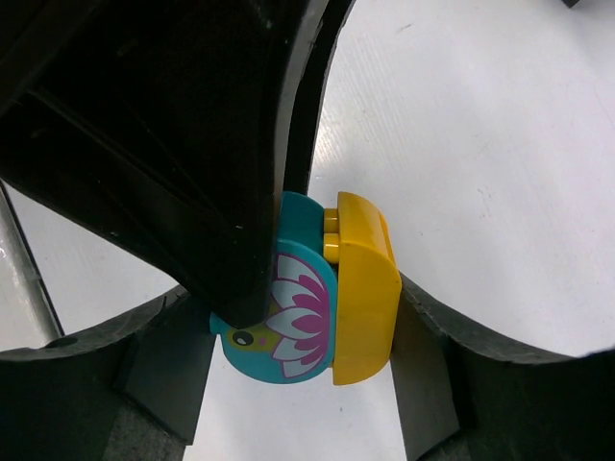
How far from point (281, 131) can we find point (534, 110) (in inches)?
13.65

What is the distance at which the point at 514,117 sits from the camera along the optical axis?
1.114 feet

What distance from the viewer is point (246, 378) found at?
0.326 meters

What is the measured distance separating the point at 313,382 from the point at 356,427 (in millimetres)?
54

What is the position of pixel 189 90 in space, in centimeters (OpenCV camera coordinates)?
(-2.4, -2.6, 7.1)

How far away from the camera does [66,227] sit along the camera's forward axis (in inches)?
12.84

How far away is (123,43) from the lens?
0.067 meters

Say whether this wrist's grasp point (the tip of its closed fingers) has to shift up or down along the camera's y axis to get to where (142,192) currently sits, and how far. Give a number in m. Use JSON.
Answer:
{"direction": "up", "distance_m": 0.027}

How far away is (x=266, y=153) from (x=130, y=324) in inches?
2.07

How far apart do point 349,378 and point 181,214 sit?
88 millimetres

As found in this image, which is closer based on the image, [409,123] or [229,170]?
[229,170]

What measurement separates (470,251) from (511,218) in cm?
4.8

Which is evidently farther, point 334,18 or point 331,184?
point 331,184

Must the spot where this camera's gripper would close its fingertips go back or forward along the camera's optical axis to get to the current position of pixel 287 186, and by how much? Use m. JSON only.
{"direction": "back", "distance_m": 0.021}

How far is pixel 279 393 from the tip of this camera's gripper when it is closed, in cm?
21.8

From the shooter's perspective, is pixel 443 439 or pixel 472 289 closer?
pixel 443 439

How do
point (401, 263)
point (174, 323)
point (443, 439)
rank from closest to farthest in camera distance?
point (443, 439)
point (174, 323)
point (401, 263)

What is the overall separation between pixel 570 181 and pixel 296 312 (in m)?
0.330

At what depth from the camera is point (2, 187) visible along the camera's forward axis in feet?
1.072

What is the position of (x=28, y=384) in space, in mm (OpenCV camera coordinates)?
(-39, 21, 50)

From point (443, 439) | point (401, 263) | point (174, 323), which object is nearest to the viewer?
point (443, 439)

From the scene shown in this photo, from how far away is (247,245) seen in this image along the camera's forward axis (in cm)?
9.3

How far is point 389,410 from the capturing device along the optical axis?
0.328 metres

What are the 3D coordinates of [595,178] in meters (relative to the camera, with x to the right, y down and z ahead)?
(0.255, -0.046, 0.340)

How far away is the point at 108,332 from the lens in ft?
0.273

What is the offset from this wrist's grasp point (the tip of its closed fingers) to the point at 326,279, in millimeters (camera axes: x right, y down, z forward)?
(9, -3, -34)

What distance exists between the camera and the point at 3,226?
321 millimetres
